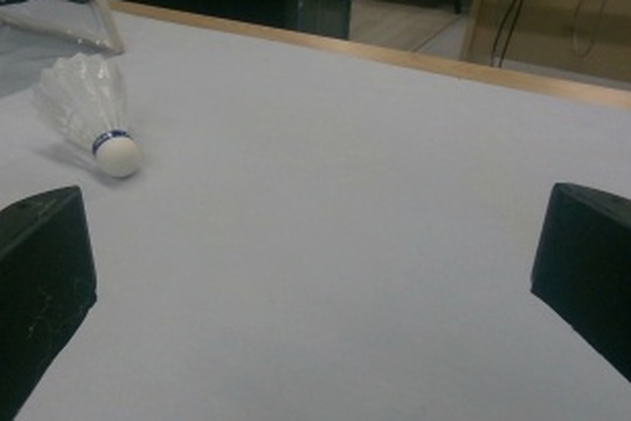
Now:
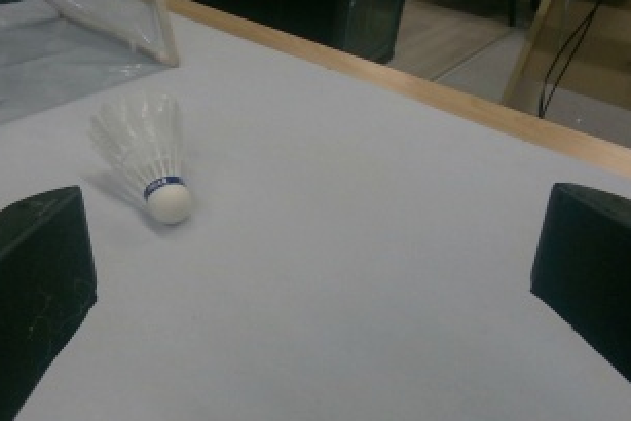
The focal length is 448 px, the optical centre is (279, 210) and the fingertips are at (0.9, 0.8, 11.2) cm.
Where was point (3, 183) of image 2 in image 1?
out of view
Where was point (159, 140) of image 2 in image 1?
[101, 99]
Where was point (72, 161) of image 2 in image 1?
[23, 140]
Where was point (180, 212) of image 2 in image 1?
[129, 164]
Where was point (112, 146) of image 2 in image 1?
[55, 110]
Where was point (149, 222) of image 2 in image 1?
[100, 179]
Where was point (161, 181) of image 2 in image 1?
[106, 135]
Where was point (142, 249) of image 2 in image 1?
[95, 203]
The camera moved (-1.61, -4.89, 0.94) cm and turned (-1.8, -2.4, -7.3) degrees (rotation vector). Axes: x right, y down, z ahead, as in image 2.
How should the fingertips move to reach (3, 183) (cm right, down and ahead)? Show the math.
Same point in image 1: out of view, so can't triangulate
Estimated depth: about 29.3 cm
Right of the camera: about -18.3 cm
Down from the camera: about -1.8 cm
From the fingertips = (right, down, depth) - fingertips = (-18.3, -1.8, 29.3) - (0.9, 0.8, 11.2) = (-19.2, -2.6, 18.1) cm
If I closed now, would that point be between the fingertips? no
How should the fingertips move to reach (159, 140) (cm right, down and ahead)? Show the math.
Same point in image 1: (101, 99)
Lens distortion: small
With the camera's turn undone = (101, 99) rotated by (1.8, 2.4, 7.3) degrees = (137, 65)
Shift in y = 65 - 140 = -75 px
Pixels from centre = 65 - 210 = -145 px
Depth = (focal length * move down - pixels from centre * move ahead) / shift = (448 * (-4.89) - (-145) * 0.94) / (-75) = (-2190.72 - (-136.3)) / (-75) = -2054.42 / (-75) = 27.4 cm
Right of the camera = (x - centre x) * depth / focal length = (159 - 279) * 27.4 / 448 = -7.3 cm
Down from the camera = (y - centre y) * depth / focal length = (140 - 210) * 27.4 / 448 = -4.3 cm
From the fingertips = (right, down, depth) - fingertips = (-7.3, -4.3, 27.4) - (0.9, 0.8, 11.2) = (-8.2, -5.1, 16.2) cm
If I closed now, would that point be between the fingertips? no
